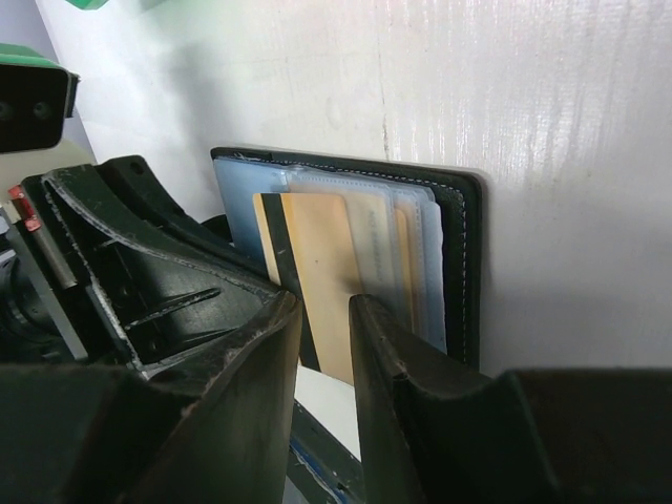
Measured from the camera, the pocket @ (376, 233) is 0.135 metres away.
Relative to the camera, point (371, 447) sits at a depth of 0.089 metres.
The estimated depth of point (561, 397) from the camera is 0.032 metres.
